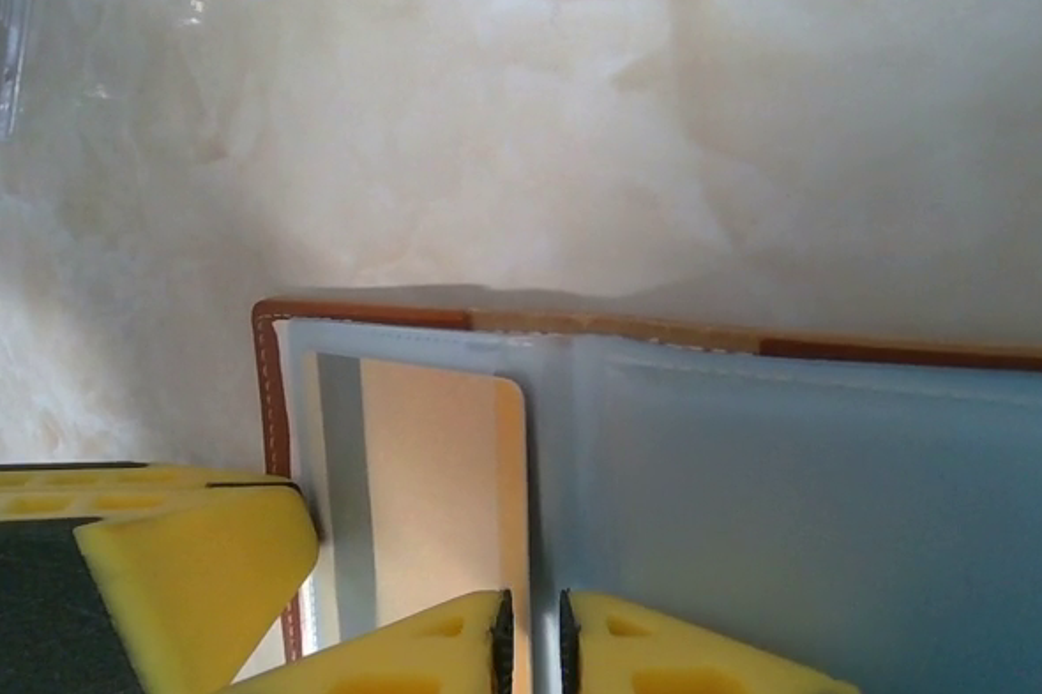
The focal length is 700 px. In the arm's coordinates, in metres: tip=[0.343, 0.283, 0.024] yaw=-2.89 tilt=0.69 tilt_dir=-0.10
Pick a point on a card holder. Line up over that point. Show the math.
Card holder: at (816, 514)
Where the gripper would land: (558, 609)
Offset right in the picture ≈ 0.032 m
Offset up in the picture ≈ 0.023 m
Picture right, in the arm's axes = (cos(yaw), sin(yaw)) = (cos(-2.89), sin(-2.89)) = (-0.969, -0.249)
Picture up, in the arm's axes = (-sin(yaw), cos(yaw)) = (0.249, -0.969)
Move = offset right × picture right + offset up × picture up = 0.032 × (-0.969, -0.249) + 0.023 × (0.249, -0.969) = (-0.025, -0.030) m
New position = tip + move = (0.343, 0.283) + (-0.025, -0.030) = (0.318, 0.253) m
Length of the move = √((-0.025)² + (-0.030)²) = 0.039 m
Lined up to begin with (within 0.02 m)? 0.039 ≥ 0.02, so no
